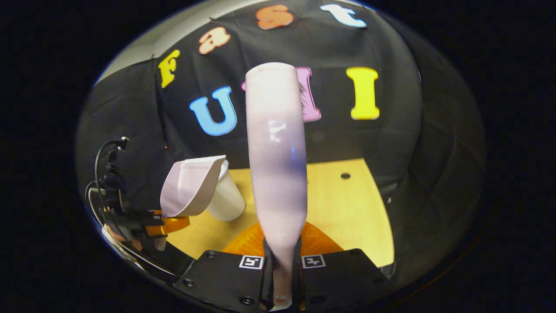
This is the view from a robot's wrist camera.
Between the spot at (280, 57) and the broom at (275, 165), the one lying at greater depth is the spot at (280, 57).
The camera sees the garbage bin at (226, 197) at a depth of 0.481m.
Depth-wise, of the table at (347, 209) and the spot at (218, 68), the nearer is the table at (347, 209).
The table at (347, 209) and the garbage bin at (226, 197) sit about 0.471m from each other.
